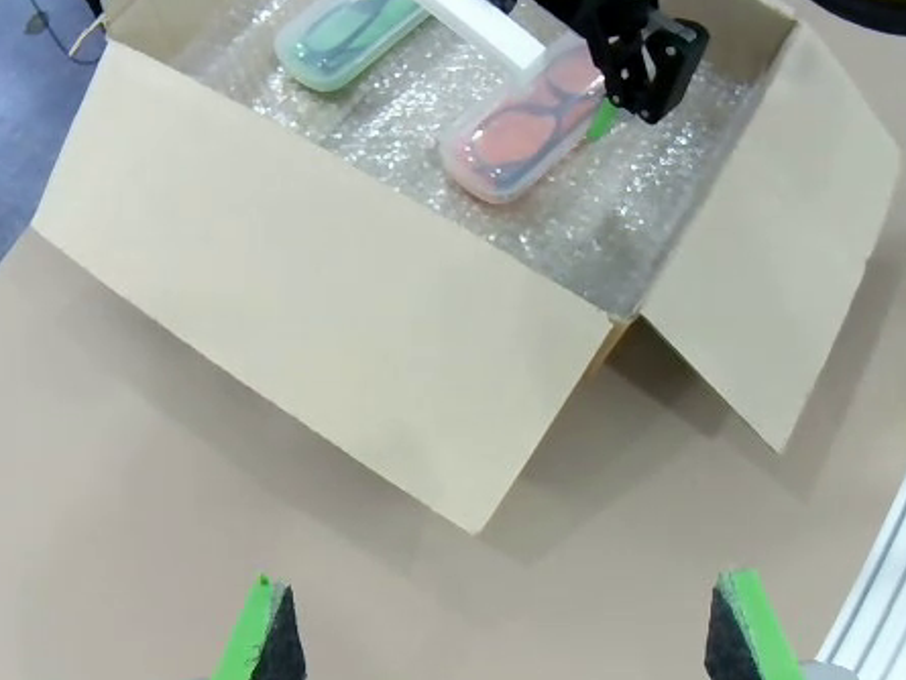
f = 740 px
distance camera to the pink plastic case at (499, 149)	44.8 centimetres.
